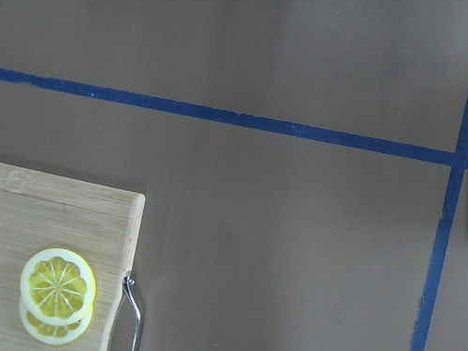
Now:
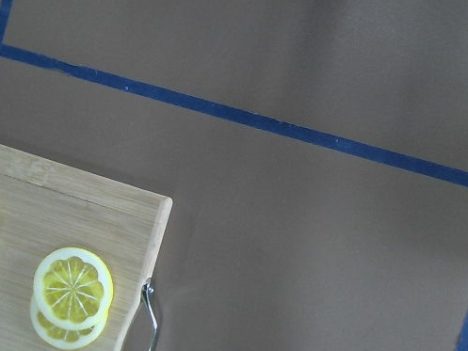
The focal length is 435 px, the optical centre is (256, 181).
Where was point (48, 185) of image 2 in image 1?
[26, 192]
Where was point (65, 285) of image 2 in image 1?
[50, 284]
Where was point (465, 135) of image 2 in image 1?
[411, 112]
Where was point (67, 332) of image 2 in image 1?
[56, 328]
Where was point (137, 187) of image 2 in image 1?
[109, 187]
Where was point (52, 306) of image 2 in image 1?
[39, 305]
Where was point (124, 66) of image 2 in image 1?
[88, 74]
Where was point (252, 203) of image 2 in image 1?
[220, 192]
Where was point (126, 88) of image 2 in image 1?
[92, 95]
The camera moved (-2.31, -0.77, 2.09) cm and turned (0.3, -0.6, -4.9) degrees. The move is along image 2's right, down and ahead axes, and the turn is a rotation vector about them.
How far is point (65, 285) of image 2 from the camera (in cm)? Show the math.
In image 1: (50, 284)
Lens distortion: small
Without the rotation = (50, 284) rotated by (-0.3, 0.6, 4.9) degrees = (47, 268)
Parallax in x = 47 − 65 = -18 px
Pixels from centre = 47 − 256 = -209 px
Depth = (focal length × move right − pixels from centre × move ahead) / parallax = (435 × (-2.31) − (-209) × 2.09) / (-18) = (-1004.85 − (-436.81)) / (-18) = -568.04 / (-18) = 31.6 cm
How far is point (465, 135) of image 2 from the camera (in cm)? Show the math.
In image 1: (411, 112)
Lens distortion: small
Without the rotation = (411, 112) rotated by (-0.3, 0.6, 4.9) degrees = (421, 128)
Parallax in x = 421 − 465 = -44 px
Pixels from centre = 421 − 256 = 165 px
Depth = (focal length × move right − pixels from centre × move ahead) / parallax = (435 × (-2.31) − 165 × 2.09) / (-44) = (-1004.85 − 344.85) / (-44) = -1349.7 / (-44) = 30.7 cm
